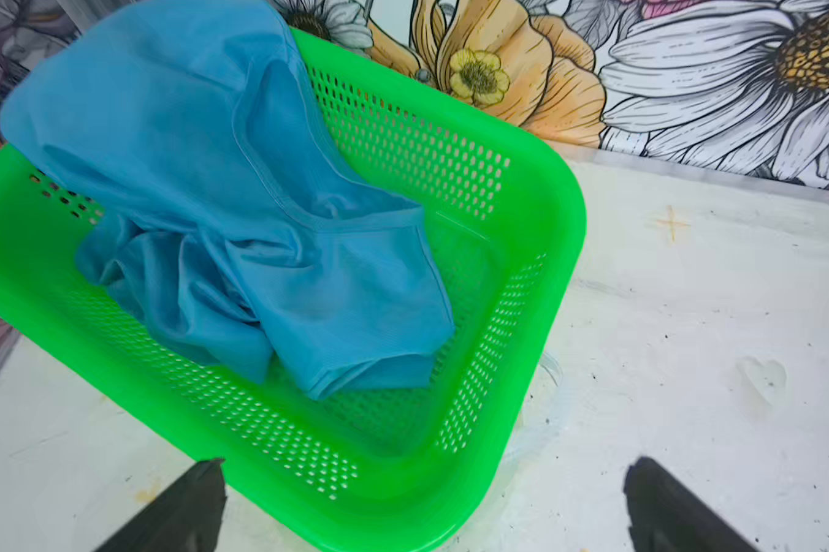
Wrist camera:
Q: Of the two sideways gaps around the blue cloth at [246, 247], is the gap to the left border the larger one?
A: no
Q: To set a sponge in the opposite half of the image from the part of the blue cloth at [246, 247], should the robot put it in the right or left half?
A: right
